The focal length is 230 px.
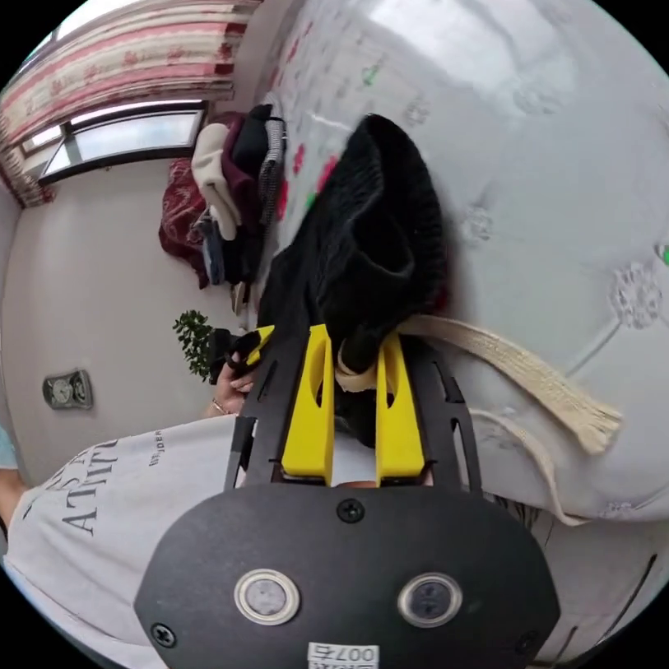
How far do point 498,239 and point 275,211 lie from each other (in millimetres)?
667

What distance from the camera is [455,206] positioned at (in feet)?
0.45

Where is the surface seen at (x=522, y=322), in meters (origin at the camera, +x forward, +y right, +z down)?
(0.109, 0.110, -0.007)

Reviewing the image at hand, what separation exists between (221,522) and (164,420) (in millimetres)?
1821

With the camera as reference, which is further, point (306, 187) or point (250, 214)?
point (250, 214)

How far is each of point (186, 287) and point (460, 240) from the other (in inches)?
68.51

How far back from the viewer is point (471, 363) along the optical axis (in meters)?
0.14

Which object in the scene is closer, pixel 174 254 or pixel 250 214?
pixel 250 214

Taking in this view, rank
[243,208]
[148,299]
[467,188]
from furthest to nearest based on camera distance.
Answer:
1. [148,299]
2. [243,208]
3. [467,188]

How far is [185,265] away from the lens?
142.6cm

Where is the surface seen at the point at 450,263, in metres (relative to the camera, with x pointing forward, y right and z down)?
(0.151, 0.084, -0.051)

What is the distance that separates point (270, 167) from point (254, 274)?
50.0 centimetres

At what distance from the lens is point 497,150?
0.316 ft

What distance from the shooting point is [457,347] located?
15.5 cm

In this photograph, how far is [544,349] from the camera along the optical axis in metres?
0.10

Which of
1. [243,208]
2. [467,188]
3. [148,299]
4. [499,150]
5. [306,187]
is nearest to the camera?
[499,150]

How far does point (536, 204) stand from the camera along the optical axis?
8.7 cm

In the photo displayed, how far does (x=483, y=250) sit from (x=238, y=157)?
2.235ft

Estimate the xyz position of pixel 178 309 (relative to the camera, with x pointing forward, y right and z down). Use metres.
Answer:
(1.409, -1.090, -0.170)

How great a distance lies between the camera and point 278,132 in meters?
0.51

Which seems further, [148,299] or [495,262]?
[148,299]

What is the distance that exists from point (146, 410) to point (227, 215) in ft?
4.79

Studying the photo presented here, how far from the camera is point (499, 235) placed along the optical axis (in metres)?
0.11
